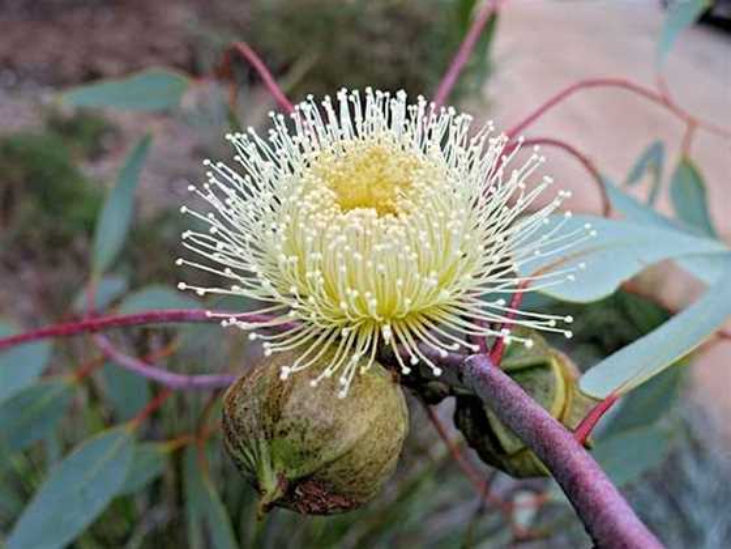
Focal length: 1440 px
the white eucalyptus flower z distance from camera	24 cm
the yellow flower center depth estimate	25 cm
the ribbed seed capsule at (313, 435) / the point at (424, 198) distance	5 cm
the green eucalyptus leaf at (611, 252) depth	27 cm
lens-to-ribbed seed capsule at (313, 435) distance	22 cm
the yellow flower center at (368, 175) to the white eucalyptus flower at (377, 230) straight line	1 cm
